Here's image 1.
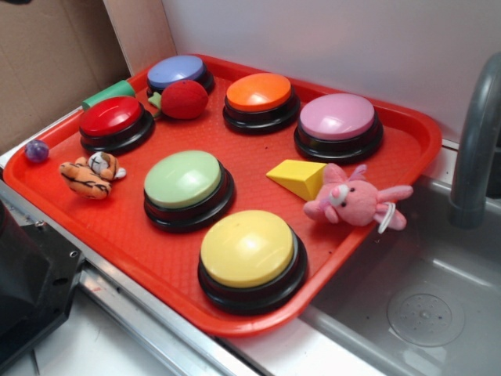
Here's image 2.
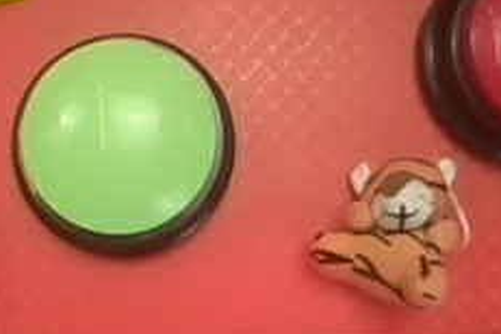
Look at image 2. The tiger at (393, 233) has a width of 42 millimeters.
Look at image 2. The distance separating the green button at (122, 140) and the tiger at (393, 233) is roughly 105 millimeters.
